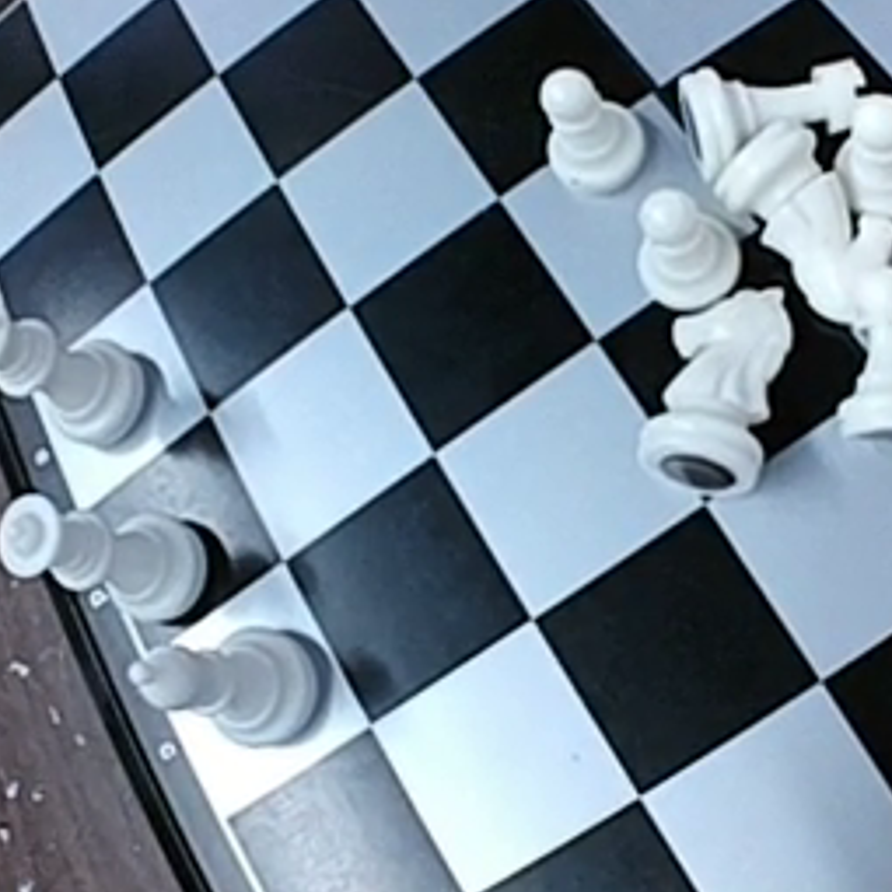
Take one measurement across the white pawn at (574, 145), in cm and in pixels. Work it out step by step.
Physical size ≈ 1.4 cm
Endpoints: (554, 170), (610, 103)
Size in the image = √((610 - 554)² + (170 - 103)²) = 87 px
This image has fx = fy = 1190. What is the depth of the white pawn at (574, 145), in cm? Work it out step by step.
Distance = focal length × physical size / size in the image = 1190 × 1.4 / 87 = 19.1 cm
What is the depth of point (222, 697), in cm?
16.9
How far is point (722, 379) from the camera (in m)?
0.169
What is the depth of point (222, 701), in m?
0.170
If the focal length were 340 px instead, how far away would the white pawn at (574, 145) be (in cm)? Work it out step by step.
Distance = focal length × physical size / size in the image = 340 × 1.4 / 87 = 5.5 cm
